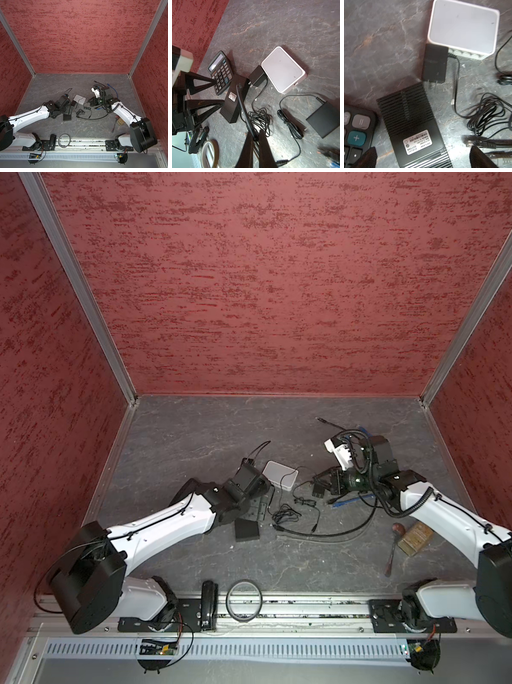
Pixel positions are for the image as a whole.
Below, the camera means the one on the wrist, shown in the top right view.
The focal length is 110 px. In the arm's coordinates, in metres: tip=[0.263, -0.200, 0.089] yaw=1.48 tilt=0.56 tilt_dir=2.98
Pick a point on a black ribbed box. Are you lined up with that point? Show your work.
Black ribbed box: pixel (416, 136)
Going straight down, the gripper lands at: (420, 133)
Offset right in the picture ~ -0.006 m
Offset up in the picture ~ -0.003 m
Picture right, in the arm's axes = (cos(yaw), sin(yaw)) = (cos(1.48), sin(1.48)) = (0.091, 0.996)
Picture up, in the arm's axes = (-sin(yaw), cos(yaw)) = (-0.996, 0.091)
Move = offset right * picture right + offset up * picture up = -0.006 * (0.091, 0.996) + (-0.003) * (-0.996, 0.091) = (0.002, -0.006) m
New position = tip + move = (0.263, -0.200) + (0.002, -0.006) = (0.265, -0.206) m
Length of the move = sqrt(0.002**2 + (-0.006)**2) = 0.006 m
Lined up (within 0.02 m)? 0.006 < 0.02, so yes
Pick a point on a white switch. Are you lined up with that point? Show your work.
White switch: pixel (462, 26)
Going straight down, the gripper lands at: (420, 133)
Offset right in the picture ~ 0.064 m
Offset up in the picture ~ 0.145 m
Picture right, in the arm's axes = (cos(yaw), sin(yaw)) = (cos(1.48), sin(1.48)) = (0.091, 0.996)
Picture up, in the arm's axes = (-sin(yaw), cos(yaw)) = (-0.996, 0.091)
Move = offset right * picture right + offset up * picture up = 0.064 * (0.091, 0.996) + 0.145 * (-0.996, 0.091) = (-0.139, 0.077) m
New position = tip + move = (0.263, -0.200) + (-0.139, 0.077) = (0.124, -0.123) m
Length of the move = sqrt((-0.139)**2 + 0.077**2) = 0.159 m
Lined up (within 0.02 m)? 0.159 >= 0.02, so no
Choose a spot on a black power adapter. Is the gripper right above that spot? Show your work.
Black power adapter: pixel (435, 63)
Going straight down, the gripper lands at: (420, 133)
Offset right in the picture ~ 0.022 m
Offset up in the picture ~ 0.091 m
Picture right, in the arm's axes = (cos(yaw), sin(yaw)) = (cos(1.48), sin(1.48)) = (0.091, 0.996)
Picture up, in the arm's axes = (-sin(yaw), cos(yaw)) = (-0.996, 0.091)
Move = offset right * picture right + offset up * picture up = 0.022 * (0.091, 0.996) + 0.091 * (-0.996, 0.091) = (-0.089, 0.030) m
New position = tip + move = (0.263, -0.200) + (-0.089, 0.030) = (0.174, -0.170) m
Length of the move = sqrt((-0.089)**2 + 0.030**2) = 0.094 m
Lined up (within 0.02 m)? 0.094 >= 0.02, so no
